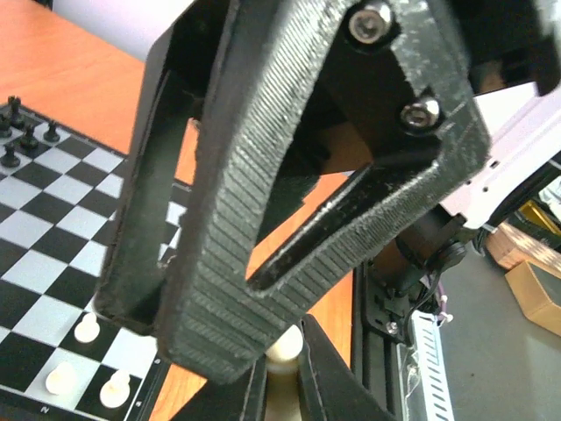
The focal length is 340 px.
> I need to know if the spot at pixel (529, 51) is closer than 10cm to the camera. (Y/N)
Y
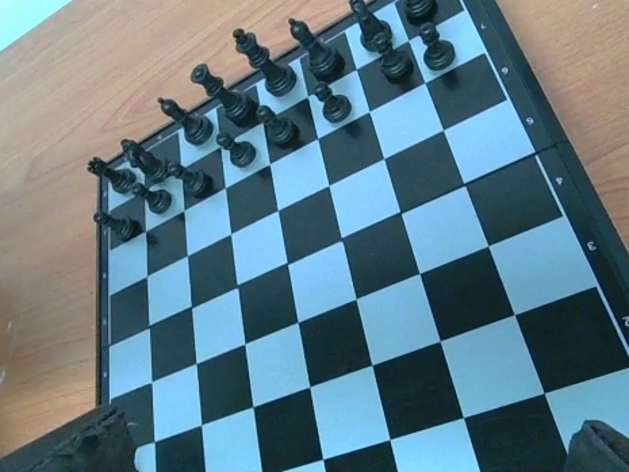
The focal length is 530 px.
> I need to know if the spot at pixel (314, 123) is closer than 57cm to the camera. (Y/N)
Y
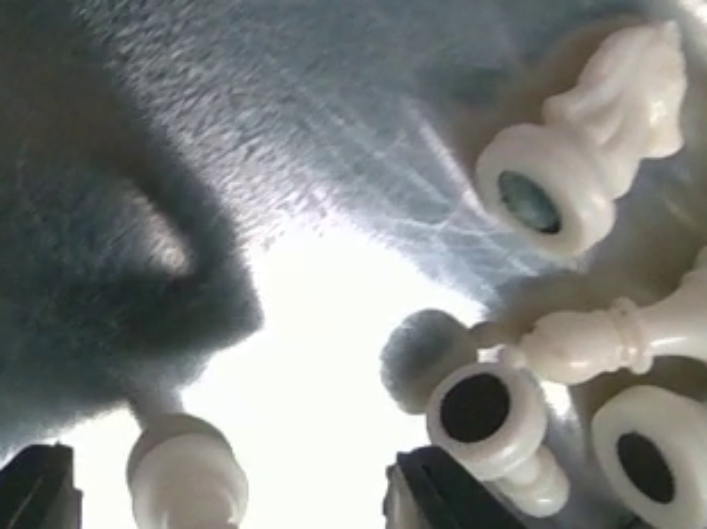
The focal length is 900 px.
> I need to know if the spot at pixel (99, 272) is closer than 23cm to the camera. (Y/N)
Y
